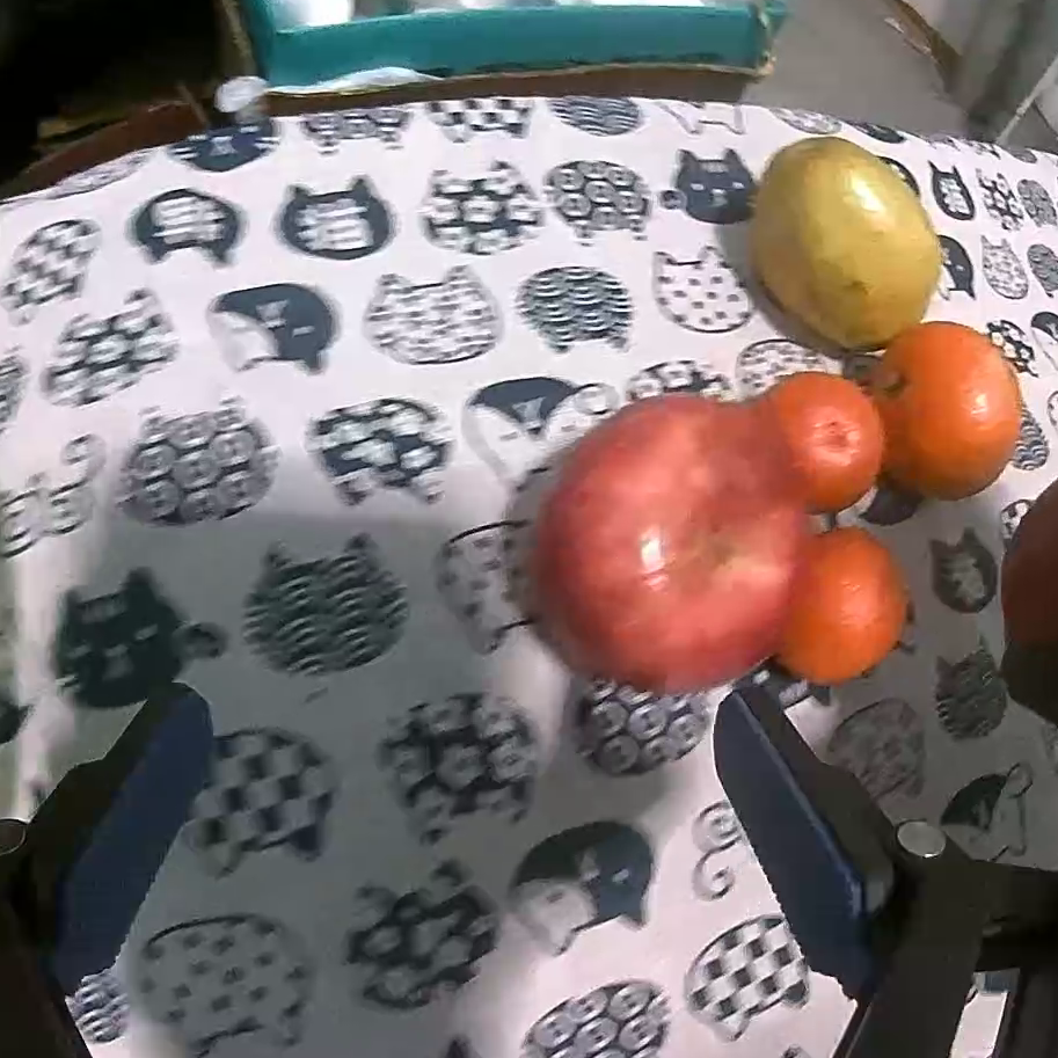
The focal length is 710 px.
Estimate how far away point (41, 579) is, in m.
0.17
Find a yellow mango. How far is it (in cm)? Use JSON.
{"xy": [844, 242], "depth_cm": 19.8}
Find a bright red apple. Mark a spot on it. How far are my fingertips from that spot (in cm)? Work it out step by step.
Where the fingertips would meet: at (457, 681), depth ≈ 13.1 cm
Bright red apple: at (668, 544), depth ≈ 14.5 cm
Forward = object depth - fingertip depth = 14.5 - 13.1 = 1.4 cm
Right of the fingertips ≈ 4.4 cm
Down from the fingertips ≈ -2.5 cm
Straight-line distance = sqrt(forward^2 + right^2 + down^2) = sqrt(1.4^2 + 4.4^2 + (-2.5)^2) = 5.3 cm
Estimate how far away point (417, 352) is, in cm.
21.5
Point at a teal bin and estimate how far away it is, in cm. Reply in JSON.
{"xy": [500, 22], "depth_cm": 32.8}
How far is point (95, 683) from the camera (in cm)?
15.7
